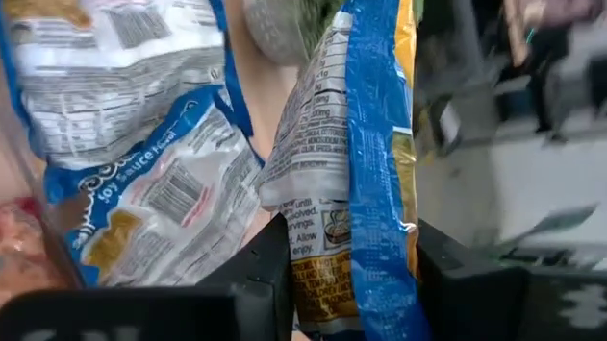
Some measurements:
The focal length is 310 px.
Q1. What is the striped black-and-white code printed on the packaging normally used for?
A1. Scanning to identify the product

Q2. depth from camera for the blue-and-white noodle packet at 326,160
Report lengths in mm. Format: JSON
A2. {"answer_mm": 78}

Q3. So how far is pixel 21,24 from the blue-and-white noodle packet at 326,160, in mm? Format: JSON
A3. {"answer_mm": 158}

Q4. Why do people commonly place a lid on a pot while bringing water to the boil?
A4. A lid traps heat, so the water boils sooner.

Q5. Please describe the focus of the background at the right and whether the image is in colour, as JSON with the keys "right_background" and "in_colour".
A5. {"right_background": "blurred", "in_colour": true}

Q6. Measured from the camera, is pixel 21,24 farther than pixel 290,12? Format: JSON
A6. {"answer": false}

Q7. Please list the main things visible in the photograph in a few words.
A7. Food packets, dark gripper fingers, blurred background

